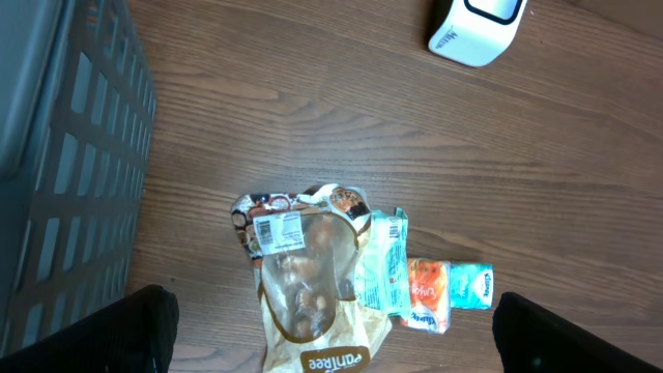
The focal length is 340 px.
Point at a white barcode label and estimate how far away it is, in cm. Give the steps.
Position in the image: (277, 228)
Opposite edges: (256, 236), (301, 230)
Size in the image = sqrt((301 - 256)**2 + (236 - 230)**2) = 45 px
Physical size ~ 4.8 cm
Distance from the camera = focal length * physical size / size in the image = 340 * 4.8 / 45 = 36.3 cm
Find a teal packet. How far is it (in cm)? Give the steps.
Position in the image: (470, 281)
Opposite edges: (471, 263), (471, 308)
Size in the image = 308 - 263 = 45 px
Physical size ~ 5.3 cm
Distance from the camera = focal length * physical size / size in the image = 340 * 5.3 / 45 = 40.0 cm
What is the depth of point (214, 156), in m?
0.36
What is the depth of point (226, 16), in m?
0.38
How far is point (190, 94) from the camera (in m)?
0.36
